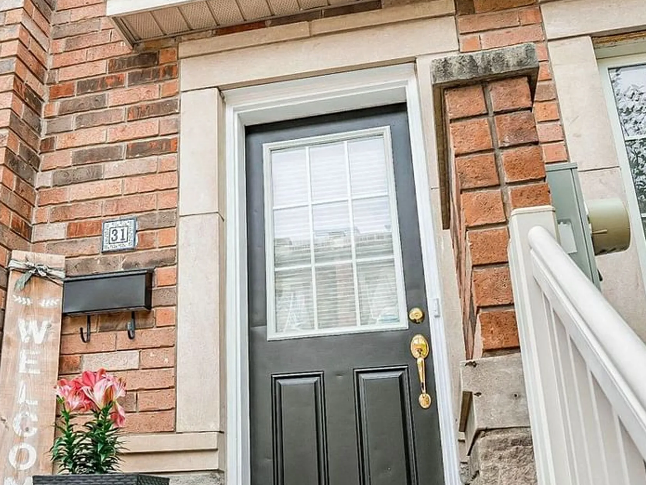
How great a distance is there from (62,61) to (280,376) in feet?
7.44

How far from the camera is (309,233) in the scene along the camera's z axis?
370 cm

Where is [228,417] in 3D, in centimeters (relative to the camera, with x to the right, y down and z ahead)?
(-45, 82, 331)

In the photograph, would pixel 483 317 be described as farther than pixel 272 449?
No

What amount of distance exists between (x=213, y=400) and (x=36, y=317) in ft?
3.22

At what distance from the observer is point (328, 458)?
3289 millimetres

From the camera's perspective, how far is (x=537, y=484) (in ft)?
5.42

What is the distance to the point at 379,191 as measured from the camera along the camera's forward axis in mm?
3699

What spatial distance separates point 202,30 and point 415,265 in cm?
174

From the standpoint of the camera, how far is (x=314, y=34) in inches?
148

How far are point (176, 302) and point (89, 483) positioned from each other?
1.03 meters

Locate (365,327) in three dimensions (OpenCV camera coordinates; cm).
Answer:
(20, 41, 346)

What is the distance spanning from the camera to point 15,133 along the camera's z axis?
3691 millimetres

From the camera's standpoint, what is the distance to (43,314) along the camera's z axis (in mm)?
3420

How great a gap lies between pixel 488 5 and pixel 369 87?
2.31 feet

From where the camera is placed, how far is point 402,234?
140 inches

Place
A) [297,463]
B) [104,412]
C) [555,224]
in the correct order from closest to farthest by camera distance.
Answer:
[555,224]
[104,412]
[297,463]

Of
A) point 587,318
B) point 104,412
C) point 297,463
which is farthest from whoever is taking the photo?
point 297,463

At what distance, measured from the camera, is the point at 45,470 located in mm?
3073

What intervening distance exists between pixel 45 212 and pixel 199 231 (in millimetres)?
929

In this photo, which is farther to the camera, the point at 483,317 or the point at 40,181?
the point at 40,181

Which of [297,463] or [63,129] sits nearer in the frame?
[297,463]

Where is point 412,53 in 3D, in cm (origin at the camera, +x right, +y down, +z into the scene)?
(44, -94, 365)
